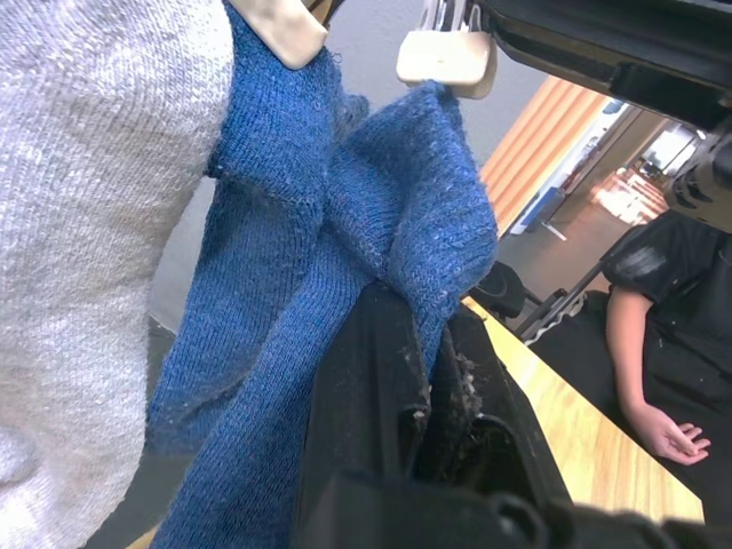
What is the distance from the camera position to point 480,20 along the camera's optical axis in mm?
94

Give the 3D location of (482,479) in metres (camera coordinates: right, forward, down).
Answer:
(0.016, 0.062, 0.029)

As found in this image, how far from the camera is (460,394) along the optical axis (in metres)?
0.064

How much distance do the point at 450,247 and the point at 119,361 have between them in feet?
0.262

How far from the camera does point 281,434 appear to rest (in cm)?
8.2

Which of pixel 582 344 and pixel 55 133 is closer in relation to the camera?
pixel 55 133

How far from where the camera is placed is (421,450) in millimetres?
67

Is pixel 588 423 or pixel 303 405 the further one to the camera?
pixel 588 423

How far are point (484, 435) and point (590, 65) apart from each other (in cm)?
7.2

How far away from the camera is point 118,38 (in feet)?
0.219

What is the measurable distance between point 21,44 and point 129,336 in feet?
0.205

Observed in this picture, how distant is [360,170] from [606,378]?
93.8 centimetres

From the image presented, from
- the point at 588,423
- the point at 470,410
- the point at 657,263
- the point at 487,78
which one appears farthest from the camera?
the point at 657,263

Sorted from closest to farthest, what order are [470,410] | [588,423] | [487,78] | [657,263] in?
1. [470,410]
2. [487,78]
3. [588,423]
4. [657,263]

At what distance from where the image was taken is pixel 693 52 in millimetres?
73

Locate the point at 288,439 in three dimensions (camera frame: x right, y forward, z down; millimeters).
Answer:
(-14, 83, 31)

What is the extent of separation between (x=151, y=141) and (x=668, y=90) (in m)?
0.091

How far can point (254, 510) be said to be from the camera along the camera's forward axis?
8.1 cm

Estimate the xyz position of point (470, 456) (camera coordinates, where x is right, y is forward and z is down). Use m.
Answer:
(0.015, 0.063, 0.026)

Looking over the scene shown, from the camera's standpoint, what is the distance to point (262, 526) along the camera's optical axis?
0.268ft

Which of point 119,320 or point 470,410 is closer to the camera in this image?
point 470,410

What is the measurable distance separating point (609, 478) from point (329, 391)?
1.538 feet

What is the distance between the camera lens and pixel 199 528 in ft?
0.257
